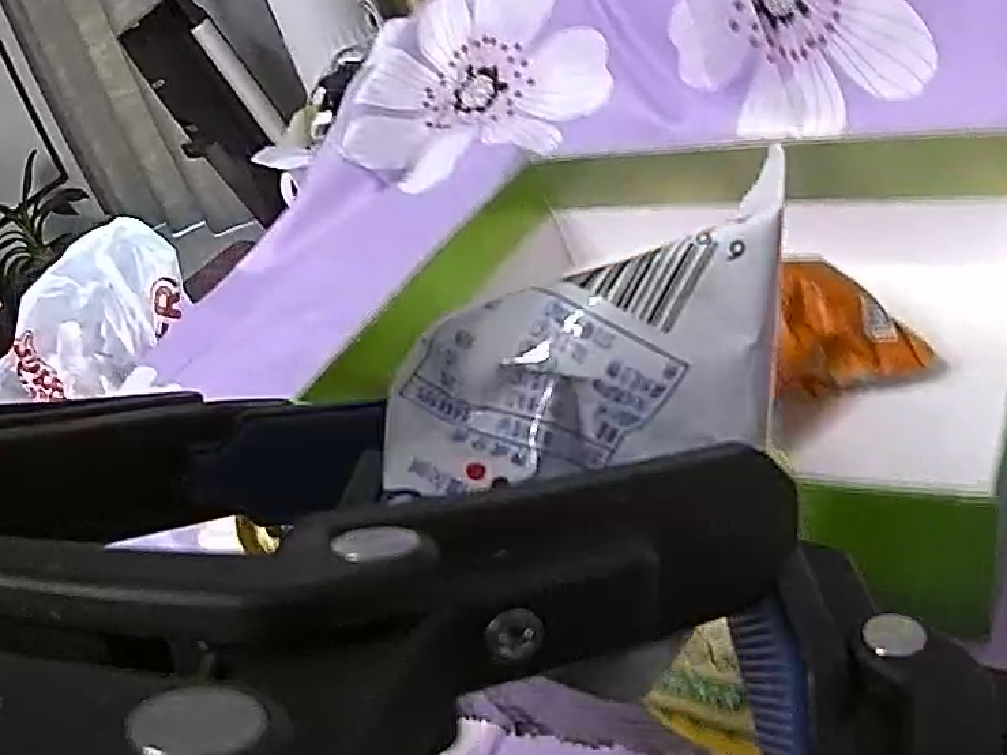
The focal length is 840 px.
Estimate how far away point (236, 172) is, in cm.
146.8
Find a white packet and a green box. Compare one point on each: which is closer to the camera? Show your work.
White packet: pixel (649, 353), depth ≈ 9.5 cm
Green box: pixel (915, 532), depth ≈ 19.7 cm
Compare the depths: 9.5 < 19.7
Closer: white packet
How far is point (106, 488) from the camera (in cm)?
10.5
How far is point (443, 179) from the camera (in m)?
0.64
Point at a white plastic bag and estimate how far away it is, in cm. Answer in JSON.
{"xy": [104, 304], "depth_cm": 83.4}
